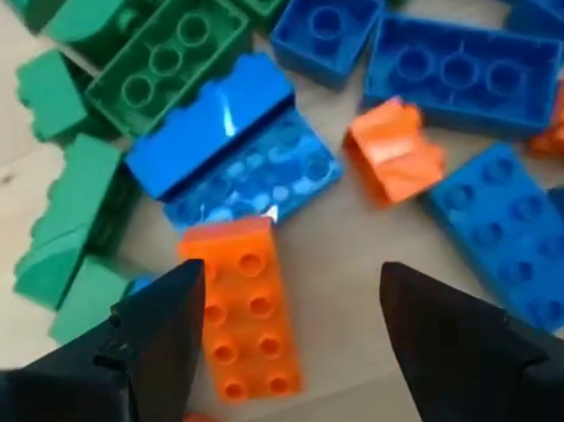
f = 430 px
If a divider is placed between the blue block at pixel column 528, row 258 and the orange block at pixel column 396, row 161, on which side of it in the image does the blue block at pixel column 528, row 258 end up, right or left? right
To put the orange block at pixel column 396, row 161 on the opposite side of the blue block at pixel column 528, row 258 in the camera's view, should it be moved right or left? right
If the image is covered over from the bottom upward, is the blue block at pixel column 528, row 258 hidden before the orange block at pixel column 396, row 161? yes
